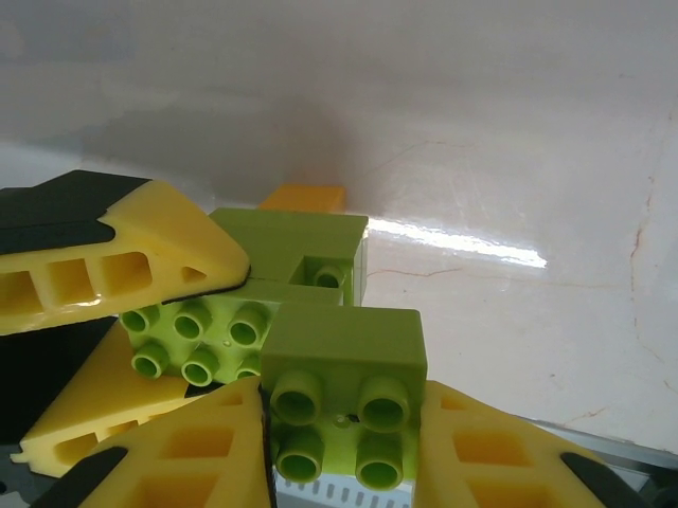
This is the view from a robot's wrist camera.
Q1. Compute the depth of the plain lime block at pixel column 281, row 239 in camera coordinates. Measure in cm.
A1. Maybe 13.4 cm.

Q2. Need depth of the orange brick at pixel column 303, row 198 from the camera. Measure in cm.
A2. Approximately 18.8 cm.

Q3. How far away from the viewer does the spot at pixel column 198, row 356 sit? Measure in cm.
A3. Maybe 11.4 cm.

Q4. Of the two, the spot at pixel column 185, row 365 and the spot at pixel column 212, row 101, which is closest to the camera?
A4. The spot at pixel column 185, row 365.

Q5. how far away is the orange brick at pixel column 303, row 198 from the plain lime block at pixel column 281, row 239
Measure in cm.
A5. Roughly 5.8 cm.

